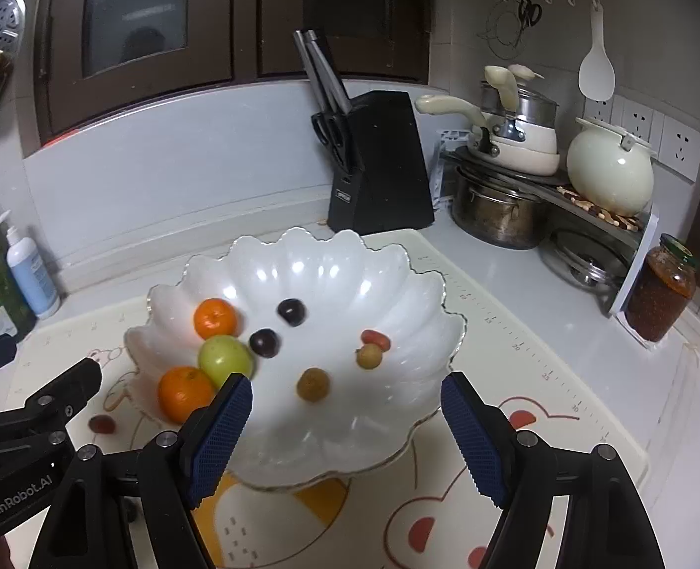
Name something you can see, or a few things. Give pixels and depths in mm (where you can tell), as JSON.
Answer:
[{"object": "green apple", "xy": [224, 357], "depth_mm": 228}, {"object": "black knife block", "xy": [381, 161], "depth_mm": 411}, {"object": "jar", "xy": [661, 290]}, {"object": "red grape", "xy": [102, 423], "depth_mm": 191}, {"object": "kettle", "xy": [610, 170]}, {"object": "white scalloped bowl", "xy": [391, 270], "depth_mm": 323}]

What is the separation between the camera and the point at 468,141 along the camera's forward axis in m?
0.49

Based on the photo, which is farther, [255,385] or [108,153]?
[108,153]

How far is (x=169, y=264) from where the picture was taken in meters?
0.43

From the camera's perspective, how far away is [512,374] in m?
0.27

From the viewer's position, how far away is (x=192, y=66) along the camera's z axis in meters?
0.36

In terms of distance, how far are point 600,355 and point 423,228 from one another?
0.36 m

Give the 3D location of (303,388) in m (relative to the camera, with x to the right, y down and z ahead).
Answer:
(-0.037, 0.083, 0.234)

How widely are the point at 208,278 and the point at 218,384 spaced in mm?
136

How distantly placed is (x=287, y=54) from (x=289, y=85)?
0.09 metres

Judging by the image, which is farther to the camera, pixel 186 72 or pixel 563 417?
pixel 186 72

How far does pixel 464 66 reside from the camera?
19.20 inches

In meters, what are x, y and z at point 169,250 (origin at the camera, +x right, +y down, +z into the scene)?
(-0.294, -0.058, 0.436)

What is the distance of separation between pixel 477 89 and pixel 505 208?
30.5cm

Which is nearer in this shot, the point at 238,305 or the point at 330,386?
the point at 330,386

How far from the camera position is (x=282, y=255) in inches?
13.81

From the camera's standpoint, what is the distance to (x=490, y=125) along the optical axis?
416 mm

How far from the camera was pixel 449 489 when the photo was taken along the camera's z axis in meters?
0.18
